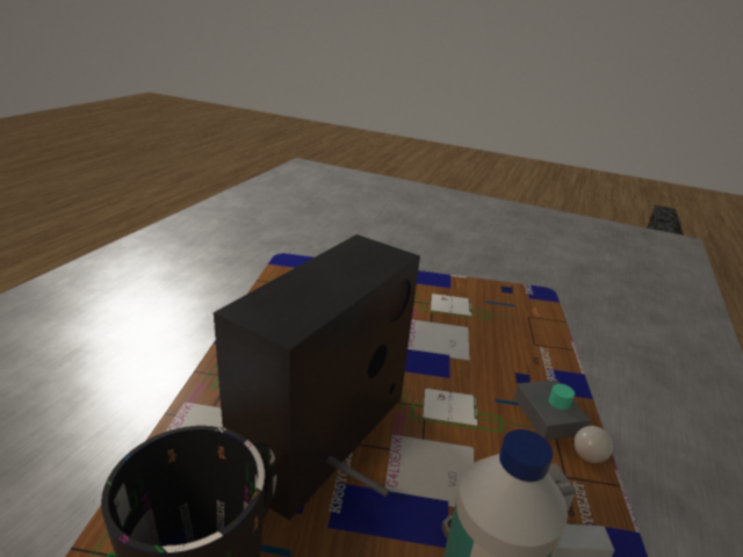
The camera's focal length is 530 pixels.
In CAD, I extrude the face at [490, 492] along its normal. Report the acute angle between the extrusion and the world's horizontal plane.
36 deg
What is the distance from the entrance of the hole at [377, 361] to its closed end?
10mm
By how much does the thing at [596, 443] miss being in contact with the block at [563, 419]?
10mm
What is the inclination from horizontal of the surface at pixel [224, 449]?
88 deg
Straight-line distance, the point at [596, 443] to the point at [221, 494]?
339mm
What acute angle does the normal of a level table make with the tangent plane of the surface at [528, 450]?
90 deg
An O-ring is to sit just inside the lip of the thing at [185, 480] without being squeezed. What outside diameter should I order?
86mm
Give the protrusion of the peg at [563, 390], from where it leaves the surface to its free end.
16mm
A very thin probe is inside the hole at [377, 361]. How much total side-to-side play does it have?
33mm
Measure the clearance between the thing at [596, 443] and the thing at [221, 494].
290mm
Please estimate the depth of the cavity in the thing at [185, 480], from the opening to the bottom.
110mm
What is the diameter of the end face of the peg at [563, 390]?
22mm
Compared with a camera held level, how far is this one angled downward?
29 deg
